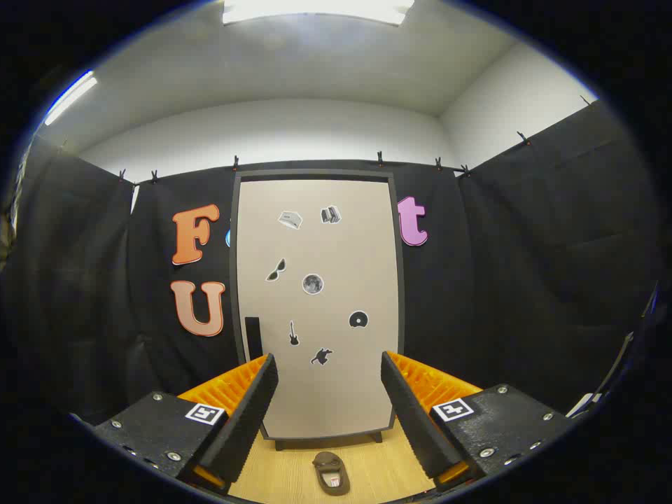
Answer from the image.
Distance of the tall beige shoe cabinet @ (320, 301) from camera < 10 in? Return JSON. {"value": false}
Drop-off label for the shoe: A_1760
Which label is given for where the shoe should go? Label A_1760
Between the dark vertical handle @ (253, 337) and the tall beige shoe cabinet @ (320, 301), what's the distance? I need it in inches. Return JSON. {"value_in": 6.2}
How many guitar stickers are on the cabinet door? Just one
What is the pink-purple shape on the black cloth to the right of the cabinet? It is a letter t.
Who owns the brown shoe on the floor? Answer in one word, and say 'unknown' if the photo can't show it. Unknown
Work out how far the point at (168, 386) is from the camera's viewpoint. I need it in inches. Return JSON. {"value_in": 28.5}
